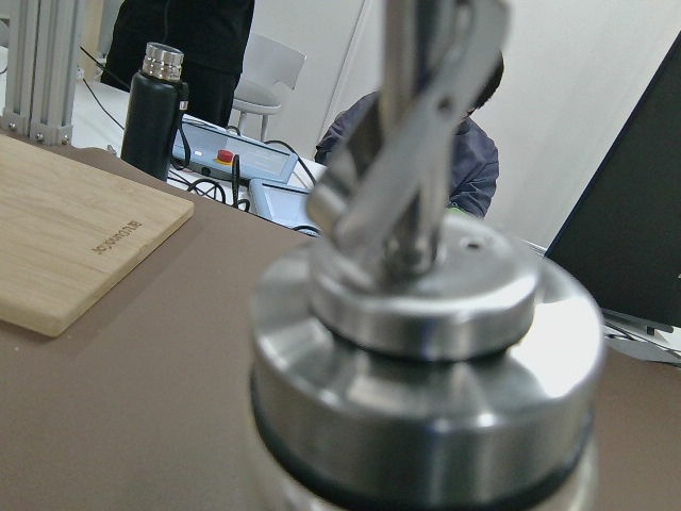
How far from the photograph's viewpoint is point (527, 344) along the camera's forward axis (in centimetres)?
13.5

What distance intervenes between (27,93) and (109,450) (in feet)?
1.478

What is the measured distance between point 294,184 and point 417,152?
89.6cm

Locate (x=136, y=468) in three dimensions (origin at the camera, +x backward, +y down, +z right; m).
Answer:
(-0.258, 0.113, -0.108)

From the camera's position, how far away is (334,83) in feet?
7.727

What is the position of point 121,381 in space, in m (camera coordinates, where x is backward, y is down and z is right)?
(-0.306, 0.079, -0.137)

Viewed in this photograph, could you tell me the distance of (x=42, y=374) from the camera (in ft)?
0.953

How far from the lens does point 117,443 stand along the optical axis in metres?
0.268

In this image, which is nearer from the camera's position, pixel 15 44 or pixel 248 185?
pixel 15 44

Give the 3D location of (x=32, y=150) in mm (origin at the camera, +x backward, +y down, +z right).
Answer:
(-505, -106, -318)

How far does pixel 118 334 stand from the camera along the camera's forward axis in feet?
1.115

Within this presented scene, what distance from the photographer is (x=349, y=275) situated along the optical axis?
13.7 cm

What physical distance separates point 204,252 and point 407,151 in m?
0.385

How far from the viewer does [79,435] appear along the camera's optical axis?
0.865 ft

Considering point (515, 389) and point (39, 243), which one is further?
point (39, 243)

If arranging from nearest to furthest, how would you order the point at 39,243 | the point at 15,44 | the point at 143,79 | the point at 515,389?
the point at 515,389 → the point at 39,243 → the point at 15,44 → the point at 143,79

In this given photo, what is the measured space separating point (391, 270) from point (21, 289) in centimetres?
29.2

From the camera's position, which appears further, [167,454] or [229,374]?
[229,374]

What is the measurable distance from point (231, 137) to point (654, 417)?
3.026 feet

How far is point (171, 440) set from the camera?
0.281m

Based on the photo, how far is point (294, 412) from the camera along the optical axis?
0.427 ft

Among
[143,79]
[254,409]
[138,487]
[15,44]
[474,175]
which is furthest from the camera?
[474,175]

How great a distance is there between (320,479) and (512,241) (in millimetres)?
92
